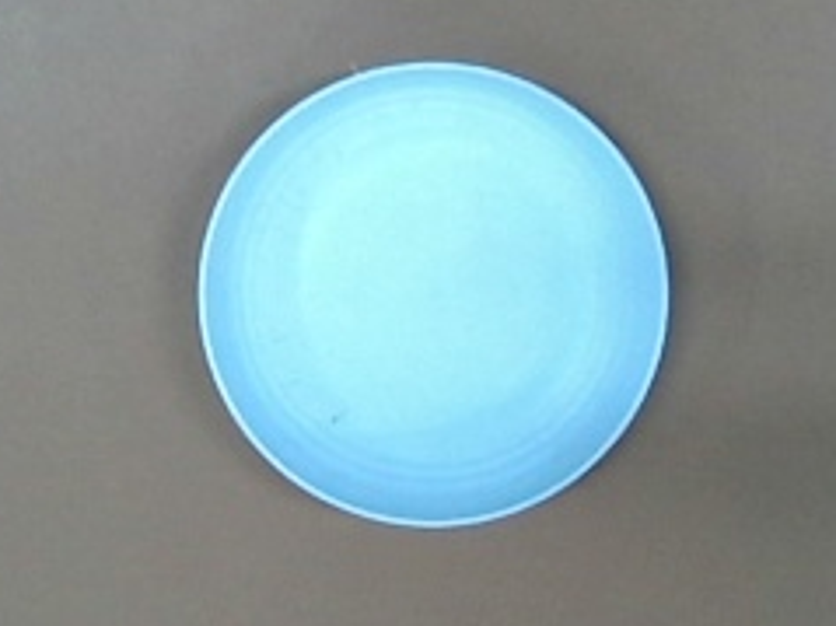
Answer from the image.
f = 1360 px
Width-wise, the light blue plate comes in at 19.8 cm.
